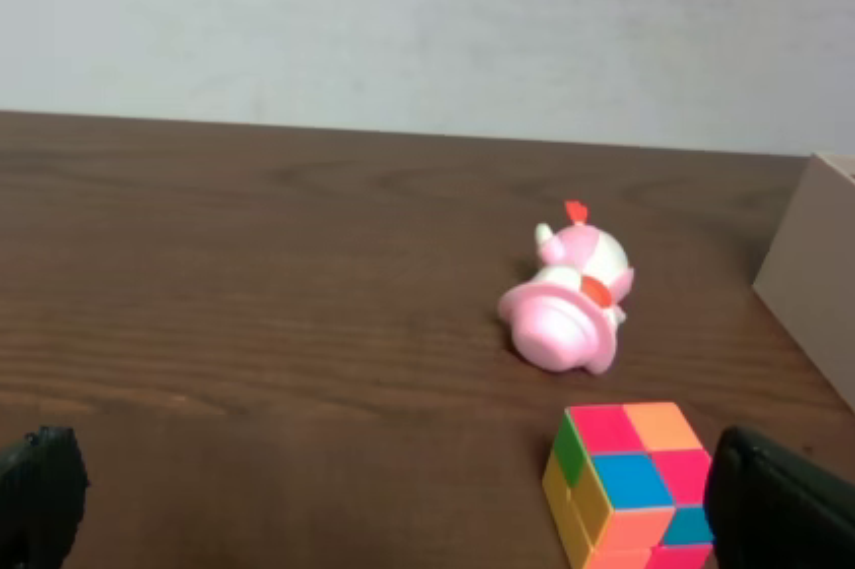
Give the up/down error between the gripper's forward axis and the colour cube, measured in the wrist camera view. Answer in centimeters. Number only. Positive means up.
-11.7
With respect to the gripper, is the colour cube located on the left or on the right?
right
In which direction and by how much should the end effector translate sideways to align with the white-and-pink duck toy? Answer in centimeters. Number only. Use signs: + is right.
9.2
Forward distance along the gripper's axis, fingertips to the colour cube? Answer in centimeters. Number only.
11.0
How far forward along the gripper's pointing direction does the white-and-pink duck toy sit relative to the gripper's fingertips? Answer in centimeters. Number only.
21.6
